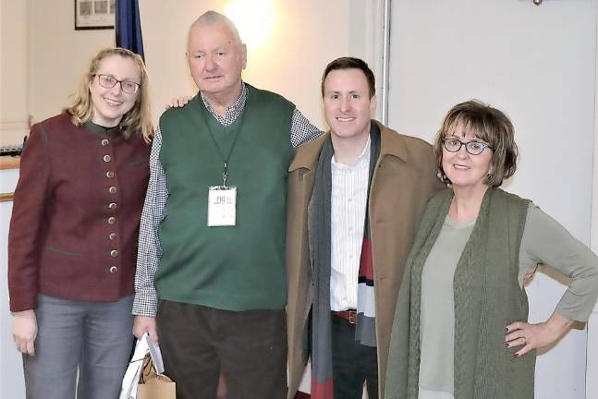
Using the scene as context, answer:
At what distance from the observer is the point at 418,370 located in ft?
6.23

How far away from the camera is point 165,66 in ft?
13.3

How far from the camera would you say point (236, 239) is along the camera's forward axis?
6.91 feet

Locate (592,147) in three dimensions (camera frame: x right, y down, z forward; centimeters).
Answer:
(115, -20, 276)

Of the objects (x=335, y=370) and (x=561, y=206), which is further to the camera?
(x=561, y=206)

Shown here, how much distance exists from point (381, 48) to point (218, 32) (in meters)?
1.25

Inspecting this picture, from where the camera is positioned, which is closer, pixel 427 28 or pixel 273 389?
pixel 273 389

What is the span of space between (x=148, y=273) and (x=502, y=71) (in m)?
1.67

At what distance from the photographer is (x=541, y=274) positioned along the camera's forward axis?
2.92 m

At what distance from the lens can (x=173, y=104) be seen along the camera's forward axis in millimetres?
2303

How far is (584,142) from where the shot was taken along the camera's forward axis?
2.77 metres

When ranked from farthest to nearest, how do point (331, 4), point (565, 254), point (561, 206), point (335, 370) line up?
point (331, 4), point (561, 206), point (335, 370), point (565, 254)

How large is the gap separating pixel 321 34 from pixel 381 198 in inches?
64.1

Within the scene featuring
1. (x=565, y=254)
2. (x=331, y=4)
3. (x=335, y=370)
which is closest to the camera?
(x=565, y=254)

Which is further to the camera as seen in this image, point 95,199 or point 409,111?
point 409,111

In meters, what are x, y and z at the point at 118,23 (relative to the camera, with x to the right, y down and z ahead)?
(-0.83, -0.81, 3.25)

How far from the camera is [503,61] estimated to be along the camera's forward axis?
9.58ft

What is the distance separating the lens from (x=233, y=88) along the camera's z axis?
2178 mm

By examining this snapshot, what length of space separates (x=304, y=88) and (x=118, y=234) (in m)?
1.56

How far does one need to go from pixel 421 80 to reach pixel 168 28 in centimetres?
163

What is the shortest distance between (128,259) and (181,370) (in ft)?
1.34

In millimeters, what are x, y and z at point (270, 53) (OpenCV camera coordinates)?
(-147, -750, 3619)

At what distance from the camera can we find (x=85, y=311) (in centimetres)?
228
